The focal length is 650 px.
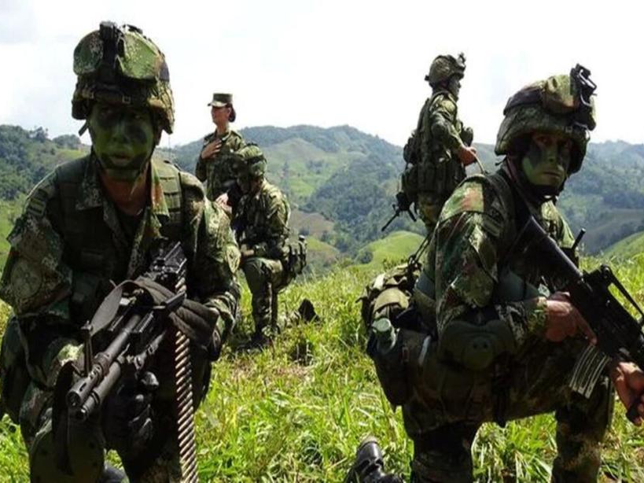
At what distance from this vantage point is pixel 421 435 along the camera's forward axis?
3275 mm

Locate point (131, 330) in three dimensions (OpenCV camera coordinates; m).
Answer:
(-0.74, 0.35, 2.57)

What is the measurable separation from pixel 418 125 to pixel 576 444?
5845 millimetres

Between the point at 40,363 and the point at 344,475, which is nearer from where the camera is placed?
the point at 40,363

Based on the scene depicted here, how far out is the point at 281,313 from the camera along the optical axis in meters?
8.91

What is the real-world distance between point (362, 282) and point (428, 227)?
243 centimetres

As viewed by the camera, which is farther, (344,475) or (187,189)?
(344,475)

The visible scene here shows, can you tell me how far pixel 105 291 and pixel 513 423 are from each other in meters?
2.72

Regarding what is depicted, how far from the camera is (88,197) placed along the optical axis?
2961 millimetres

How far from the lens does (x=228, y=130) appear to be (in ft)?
28.0

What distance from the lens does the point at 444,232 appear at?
3.12m

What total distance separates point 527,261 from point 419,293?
58 cm

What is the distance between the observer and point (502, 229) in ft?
10.1

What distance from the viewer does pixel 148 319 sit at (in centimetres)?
267

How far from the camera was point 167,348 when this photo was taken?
298cm

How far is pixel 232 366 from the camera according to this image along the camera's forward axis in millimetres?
6939

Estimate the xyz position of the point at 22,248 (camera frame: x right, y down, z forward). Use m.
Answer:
(-1.30, 0.03, 2.90)

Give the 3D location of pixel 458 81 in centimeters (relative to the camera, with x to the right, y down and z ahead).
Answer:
(174, -205, 829)

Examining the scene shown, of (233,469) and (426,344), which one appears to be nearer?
(426,344)

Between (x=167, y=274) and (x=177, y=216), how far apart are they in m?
0.37

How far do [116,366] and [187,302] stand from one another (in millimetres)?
644
